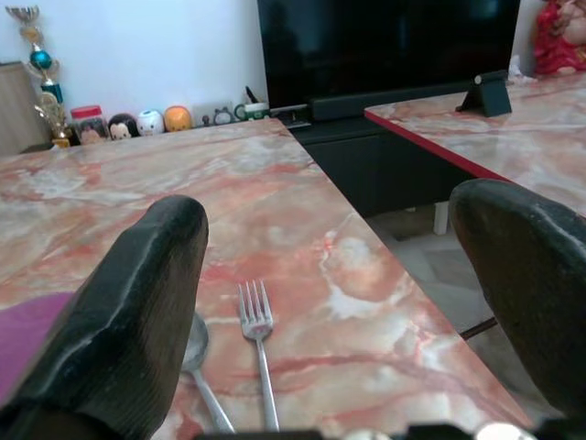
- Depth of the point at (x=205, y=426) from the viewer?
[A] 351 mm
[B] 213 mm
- [B] 213 mm
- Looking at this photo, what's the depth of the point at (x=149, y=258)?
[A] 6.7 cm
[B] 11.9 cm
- [A] 6.7 cm
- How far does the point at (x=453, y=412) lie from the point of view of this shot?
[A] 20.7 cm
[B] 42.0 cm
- [A] 20.7 cm
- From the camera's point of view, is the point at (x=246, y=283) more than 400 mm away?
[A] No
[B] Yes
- [A] No
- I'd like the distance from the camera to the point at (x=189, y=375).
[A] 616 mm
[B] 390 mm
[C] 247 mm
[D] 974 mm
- [C] 247 mm
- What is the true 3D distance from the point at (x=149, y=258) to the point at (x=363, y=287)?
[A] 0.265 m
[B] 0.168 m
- [A] 0.265 m
